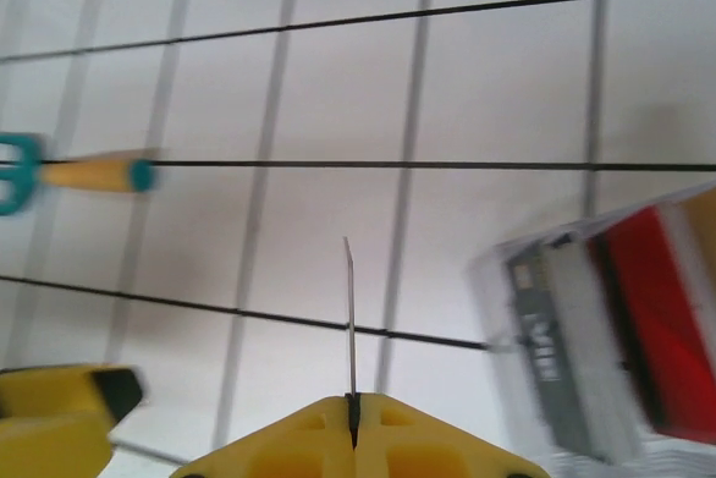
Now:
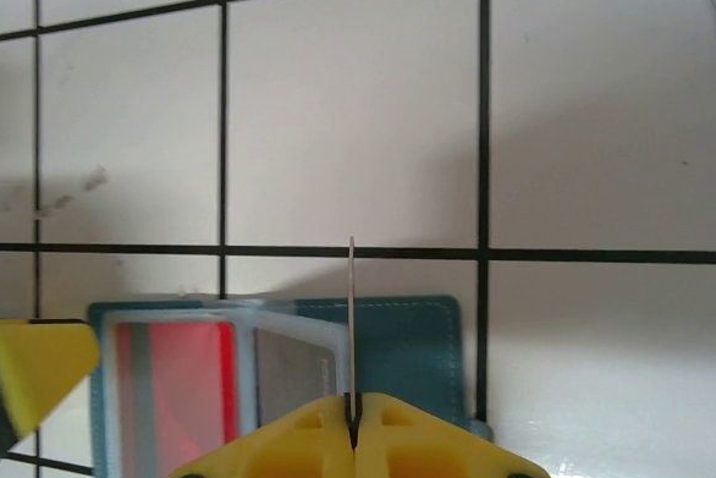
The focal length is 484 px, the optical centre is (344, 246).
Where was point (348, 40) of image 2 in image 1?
[306, 362]
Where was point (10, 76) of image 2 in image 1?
[101, 318]
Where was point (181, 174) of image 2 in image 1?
[197, 415]
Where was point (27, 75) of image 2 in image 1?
[112, 321]
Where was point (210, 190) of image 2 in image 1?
[213, 431]
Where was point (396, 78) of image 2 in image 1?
[330, 393]
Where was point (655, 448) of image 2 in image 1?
out of view
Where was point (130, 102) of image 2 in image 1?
[173, 359]
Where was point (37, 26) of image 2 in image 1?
[124, 291]
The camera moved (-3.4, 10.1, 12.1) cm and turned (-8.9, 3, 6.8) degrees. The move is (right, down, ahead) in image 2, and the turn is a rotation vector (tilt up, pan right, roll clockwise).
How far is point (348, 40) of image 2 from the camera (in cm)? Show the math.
In image 1: (306, 362)
Lens distortion: small
Without the rotation = (306, 362) rotated by (8.9, -3, -6.8) degrees = (291, 290)
Parallax in y = 290 - 40 = 250 px
Pixels from centre = 290 - 246 = 44 px
Depth = (focal length · move down - pixels from centre · move ahead) / parallax = (484 · 10.1 - 44 · 12.1) / 250 = (4888.4 - 532.4) / 250 = 4356 / 250 = 17.4 cm
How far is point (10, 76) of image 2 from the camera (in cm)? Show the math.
In image 1: (101, 318)
Lens distortion: small
Without the rotation = (101, 318) rotated by (8.9, -3, -6.8) degrees = (79, 273)
Parallax in y = 273 - 76 = 197 px
Pixels from centre = 273 - 246 = 27 px
Depth = (focal length · move down - pixels from centre · move ahead) / parallax = (484 · 10.1 - 27 · 12.1) / 197 = (4888.4 - 326.7) / 197 = 4561.7 / 197 = 23.2 cm
